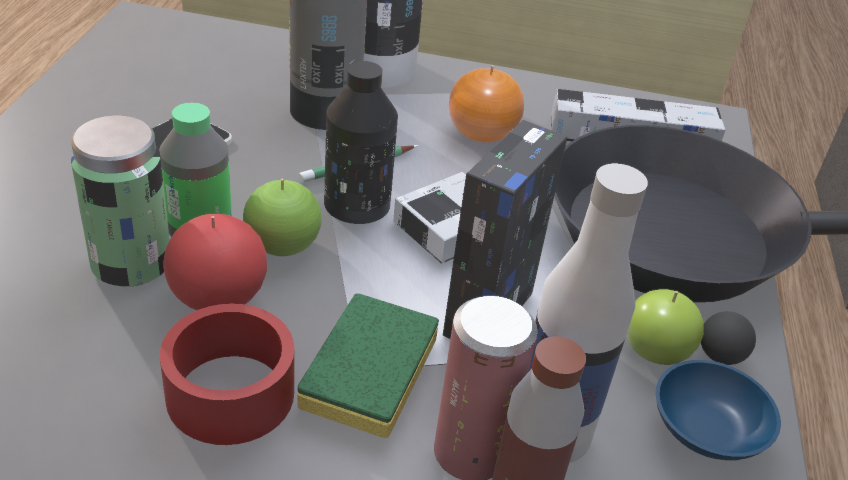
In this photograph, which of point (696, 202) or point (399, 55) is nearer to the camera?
point (696, 202)

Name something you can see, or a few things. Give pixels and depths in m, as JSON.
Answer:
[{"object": "bottle", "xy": [544, 415], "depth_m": 0.551}, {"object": "sponge", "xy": [368, 365], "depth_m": 0.686}]

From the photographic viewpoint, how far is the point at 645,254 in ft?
2.79

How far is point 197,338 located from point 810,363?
1.50 metres

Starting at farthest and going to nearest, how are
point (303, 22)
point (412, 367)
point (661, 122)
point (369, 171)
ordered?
point (661, 122), point (303, 22), point (369, 171), point (412, 367)

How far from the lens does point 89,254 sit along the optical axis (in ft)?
2.46

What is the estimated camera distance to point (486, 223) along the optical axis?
66.2cm

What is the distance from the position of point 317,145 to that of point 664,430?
45.1 cm

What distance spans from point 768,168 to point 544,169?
34.0 centimetres

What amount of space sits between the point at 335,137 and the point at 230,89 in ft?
0.86

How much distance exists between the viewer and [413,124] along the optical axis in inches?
39.01

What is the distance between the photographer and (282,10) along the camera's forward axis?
1.35 m

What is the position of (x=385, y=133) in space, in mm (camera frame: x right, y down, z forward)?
(-33, -92, 799)

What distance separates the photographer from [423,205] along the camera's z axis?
83.6cm

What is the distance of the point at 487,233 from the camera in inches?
26.23

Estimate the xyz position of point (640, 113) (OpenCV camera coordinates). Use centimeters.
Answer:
(22.9, -13.4, 98.1)

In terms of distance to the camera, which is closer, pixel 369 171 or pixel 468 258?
pixel 468 258

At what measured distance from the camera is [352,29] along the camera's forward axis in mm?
905
